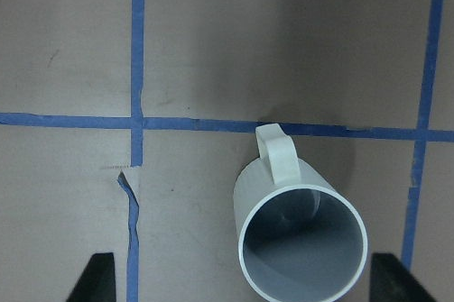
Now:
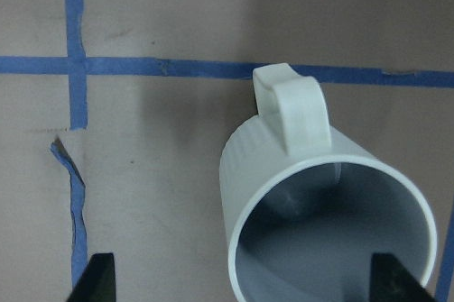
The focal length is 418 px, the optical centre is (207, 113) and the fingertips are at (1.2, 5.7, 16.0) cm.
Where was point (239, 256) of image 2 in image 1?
[246, 252]
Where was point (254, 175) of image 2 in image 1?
[253, 196]
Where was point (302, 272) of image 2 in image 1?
[290, 267]
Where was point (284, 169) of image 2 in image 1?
[271, 192]
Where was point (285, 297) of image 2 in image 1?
[277, 282]
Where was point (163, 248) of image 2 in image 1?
[193, 254]
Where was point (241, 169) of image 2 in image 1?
[245, 193]
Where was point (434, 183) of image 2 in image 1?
[390, 209]
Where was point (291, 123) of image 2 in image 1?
[275, 164]
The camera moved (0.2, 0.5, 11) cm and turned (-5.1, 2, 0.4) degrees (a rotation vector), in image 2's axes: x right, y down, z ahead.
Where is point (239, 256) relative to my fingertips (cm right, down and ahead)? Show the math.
In image 1: (246, 252)
Lens distortion: small
With the camera's turn undone = (246, 252) rotated by (5.1, -2, -0.4) degrees = (231, 211)
Disparity in y = 211 − 256 = -45 px
Pixels from centre = 211 − 113 = 98 px
Depth = (focal length × move down − pixels from centre × move ahead) ÷ disparity = (418 × 0.5 − 98 × 11) ÷ (-45) = (209 − 1078) ÷ (-45) = -869 ÷ (-45) = 19.3 cm
Right of the camera = (x − centre x) × depth ÷ focal length = (239 − 207) × 19.3 ÷ 418 = 1.5 cm
Down from the camera = (y − centre y) × depth ÷ focal length = (256 − 113) × 19.3 ÷ 418 = 6.6 cm
Offset = (right, down, depth) − fingertips = (1.5, 6.6, 19.3) − (1.2, 5.7, 16.0) = (0.3, 0.9, 3.3) cm
Would closing now pinch that exact spot? no
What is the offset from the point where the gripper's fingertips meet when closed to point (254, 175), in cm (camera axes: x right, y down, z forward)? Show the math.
In image 1: (253, 196)
Lens distortion: small, but the point shifts too little to triangulate reliably
Estimated depth ≈ 17.0 cm
Right of the camera = (x − centre x) × depth ÷ focal length = (254 − 207) × 17.0 ÷ 418 = 1.9 cm
Down from the camera = (y − centre y) × depth ÷ focal length = (175 − 113) × 17.0 ÷ 418 = 2.5 cm
Offset = (right, down, depth) − fingertips = (1.9, 2.5, 17.0) − (1.2, 5.7, 16.0) = (0.7, -3.2, 1.0) cm
Would closing now pinch that exact spot? no
